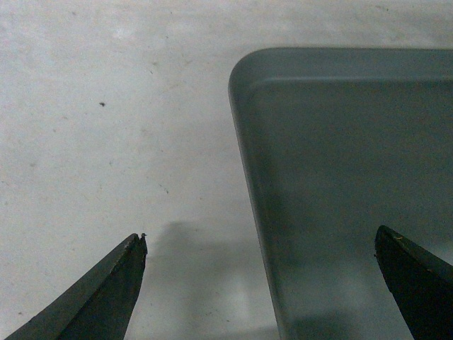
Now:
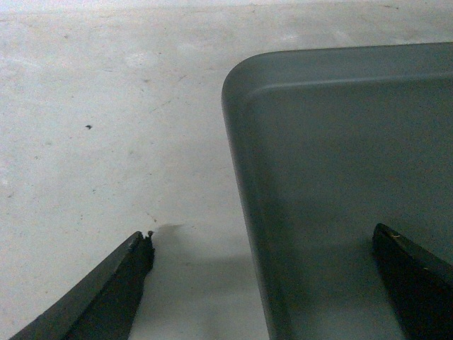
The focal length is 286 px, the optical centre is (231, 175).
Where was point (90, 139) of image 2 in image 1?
[105, 116]
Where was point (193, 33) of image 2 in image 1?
[198, 19]
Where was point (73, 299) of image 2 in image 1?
on the gripper
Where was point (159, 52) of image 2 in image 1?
[166, 36]
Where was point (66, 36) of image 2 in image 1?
[74, 13]
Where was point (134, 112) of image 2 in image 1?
[145, 93]
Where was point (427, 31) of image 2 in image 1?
[413, 34]
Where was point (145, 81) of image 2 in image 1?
[153, 63]
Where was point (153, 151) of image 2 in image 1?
[164, 130]
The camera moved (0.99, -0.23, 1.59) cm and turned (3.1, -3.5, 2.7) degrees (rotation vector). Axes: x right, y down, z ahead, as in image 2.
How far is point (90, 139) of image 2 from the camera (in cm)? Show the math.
In image 1: (105, 116)
Lens distortion: small
With the camera's turn undone = (105, 116) rotated by (-3.1, 3.5, -2.7) degrees = (124, 139)
Disparity in x = 124 - 90 = 34 px
Pixels from centre = 124 - 231 = -107 px
Depth = (focal length * move right - pixels from centre * move ahead) / disparity = (286 * 0.99 - (-107) * 1.59) / 34 = (283.14 - (-170.13)) / 34 = 453.27 / 34 = 13.3 cm
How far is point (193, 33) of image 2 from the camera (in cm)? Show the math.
In image 1: (198, 19)
Lens distortion: small
With the camera's turn undone = (198, 19) rotated by (-3.1, 3.5, -2.7) degrees = (210, 41)
Disparity in x = 210 - 193 = 17 px
Pixels from centre = 210 - 231 = -21 px
Depth = (focal length * move right - pixels from centre * move ahead) / disparity = (286 * 0.99 - (-21) * 1.59) / 17 = (283.14 - (-33.39)) / 17 = 316.53 / 17 = 18.6 cm
